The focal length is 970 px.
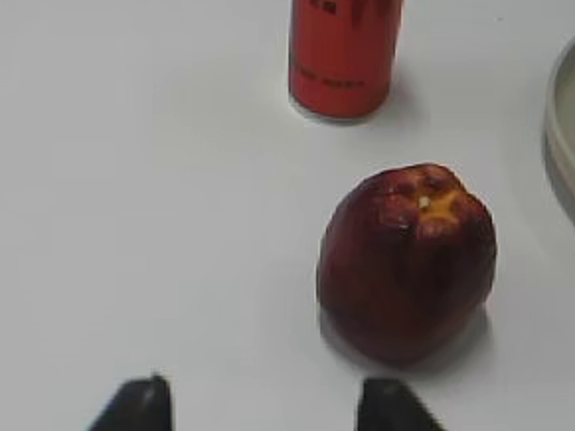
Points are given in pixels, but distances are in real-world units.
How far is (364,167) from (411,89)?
0.07 metres

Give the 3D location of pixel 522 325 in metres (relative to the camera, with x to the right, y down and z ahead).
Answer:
(0.096, 0.045, 0.405)

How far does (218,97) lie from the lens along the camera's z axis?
19.75 inches

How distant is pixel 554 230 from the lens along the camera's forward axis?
44.2cm

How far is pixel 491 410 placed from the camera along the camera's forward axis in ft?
1.24

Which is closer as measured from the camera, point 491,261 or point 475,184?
point 491,261

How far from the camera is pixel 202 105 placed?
1.633 feet

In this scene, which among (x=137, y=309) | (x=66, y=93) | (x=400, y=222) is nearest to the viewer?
(x=400, y=222)

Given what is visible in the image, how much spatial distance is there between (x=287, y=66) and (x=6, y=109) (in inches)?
5.85

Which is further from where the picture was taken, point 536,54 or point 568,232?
point 536,54

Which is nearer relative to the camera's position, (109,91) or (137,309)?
(137,309)

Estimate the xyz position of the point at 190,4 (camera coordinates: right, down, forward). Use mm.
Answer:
(-56, -122, 559)

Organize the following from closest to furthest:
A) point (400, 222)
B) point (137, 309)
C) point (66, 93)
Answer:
point (400, 222) < point (137, 309) < point (66, 93)

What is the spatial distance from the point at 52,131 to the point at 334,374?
0.20m

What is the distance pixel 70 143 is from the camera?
474mm

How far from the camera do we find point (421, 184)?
35.5 cm

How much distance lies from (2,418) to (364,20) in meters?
0.23

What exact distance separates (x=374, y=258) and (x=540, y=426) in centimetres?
9.2

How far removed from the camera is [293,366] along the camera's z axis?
38.8cm

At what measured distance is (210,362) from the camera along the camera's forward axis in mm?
389

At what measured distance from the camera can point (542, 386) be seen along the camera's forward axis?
0.39 metres

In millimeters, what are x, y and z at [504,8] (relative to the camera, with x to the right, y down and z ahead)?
(125, -119, 563)

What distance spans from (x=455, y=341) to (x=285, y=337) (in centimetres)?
6.8
